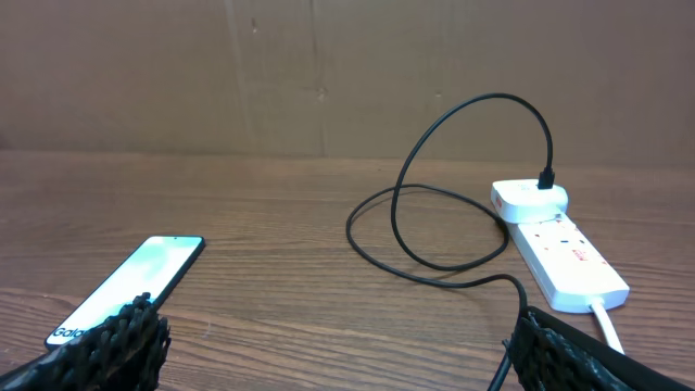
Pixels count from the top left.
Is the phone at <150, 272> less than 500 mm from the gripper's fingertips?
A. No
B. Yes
B
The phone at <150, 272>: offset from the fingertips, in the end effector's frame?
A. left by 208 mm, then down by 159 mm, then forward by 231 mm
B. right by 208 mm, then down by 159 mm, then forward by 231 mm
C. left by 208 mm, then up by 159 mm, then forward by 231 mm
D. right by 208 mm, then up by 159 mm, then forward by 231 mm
A
